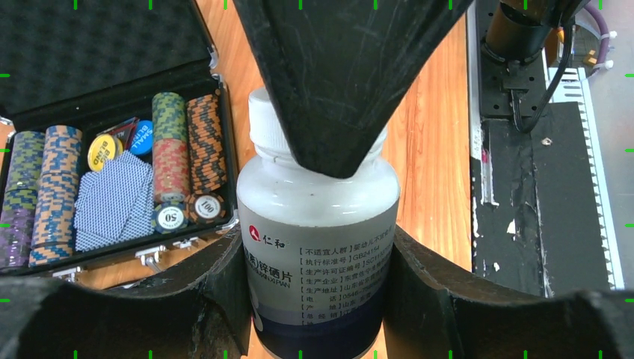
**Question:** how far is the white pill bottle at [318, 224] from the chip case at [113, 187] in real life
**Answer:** 38.9 centimeters

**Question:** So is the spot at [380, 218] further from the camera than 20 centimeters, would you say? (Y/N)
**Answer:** N

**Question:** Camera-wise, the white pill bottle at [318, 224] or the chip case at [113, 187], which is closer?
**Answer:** the white pill bottle

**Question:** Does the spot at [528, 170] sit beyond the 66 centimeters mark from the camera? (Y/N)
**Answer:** N

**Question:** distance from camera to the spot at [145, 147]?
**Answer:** 40.8 centimeters

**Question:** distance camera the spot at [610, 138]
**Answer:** 34.2 centimeters

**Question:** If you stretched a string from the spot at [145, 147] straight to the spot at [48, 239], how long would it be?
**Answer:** 14.3 centimeters

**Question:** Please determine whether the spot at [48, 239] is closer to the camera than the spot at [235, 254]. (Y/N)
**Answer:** N

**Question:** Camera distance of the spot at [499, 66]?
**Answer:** 38.6 centimeters

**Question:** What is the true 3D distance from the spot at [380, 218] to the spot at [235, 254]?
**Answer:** 4.4 centimeters

